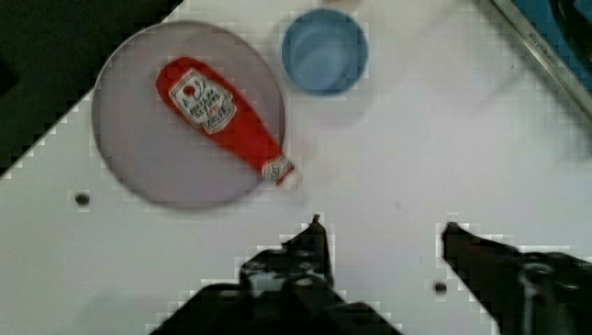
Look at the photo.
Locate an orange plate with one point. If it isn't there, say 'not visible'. not visible
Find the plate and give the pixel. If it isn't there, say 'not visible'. (138,168)
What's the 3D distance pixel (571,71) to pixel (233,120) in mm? 429
